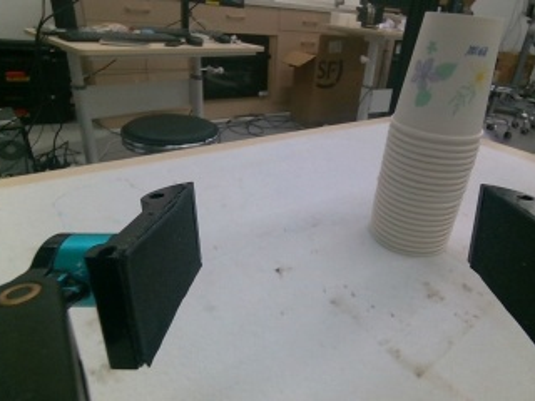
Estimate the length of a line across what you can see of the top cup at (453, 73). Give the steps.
Actual size ≈ 5.7 cm
Edge pixels: (409, 64), (491, 81)
Size in the image = √((491 - 409)² + (81 - 64)²) = 84 px
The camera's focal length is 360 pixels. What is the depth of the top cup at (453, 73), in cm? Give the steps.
Distance = focal length × actual size / size in the image = 360 × 5.7 / 84 = 24.4 cm
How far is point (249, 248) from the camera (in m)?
0.300
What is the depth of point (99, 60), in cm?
189.1
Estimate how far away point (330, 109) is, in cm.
276.1
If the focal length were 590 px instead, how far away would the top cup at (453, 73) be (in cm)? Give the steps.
Distance = focal length × actual size / size in the image = 590 × 5.7 / 84 = 40.0 cm
